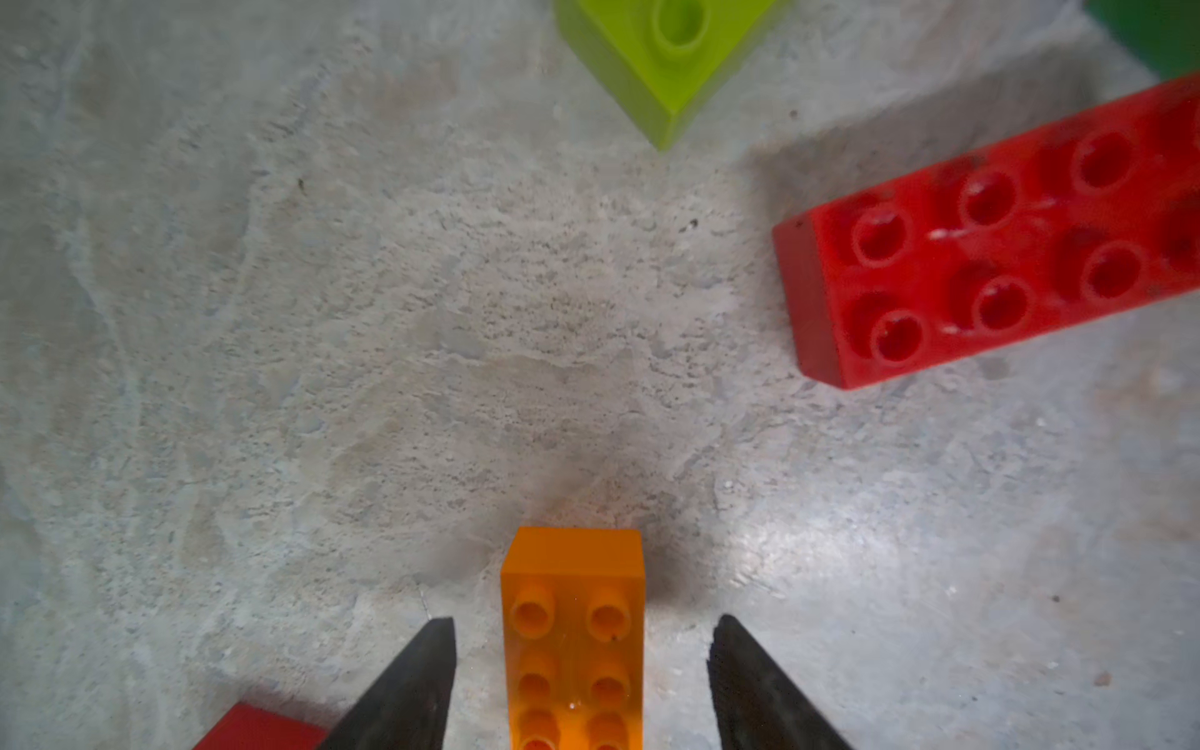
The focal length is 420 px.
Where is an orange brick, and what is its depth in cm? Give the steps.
Location: (572, 574)
Opposite edges: (504, 638), (643, 638)
Span in the image = 643 - 504 = 139 px
Actual span ≈ 3.0 cm
Distance from the camera = focal length × actual span / span in the image = 420 × 3.0 / 139 = 9.1 cm
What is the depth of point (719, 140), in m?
0.087
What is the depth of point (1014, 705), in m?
0.104
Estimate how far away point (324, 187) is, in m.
0.096
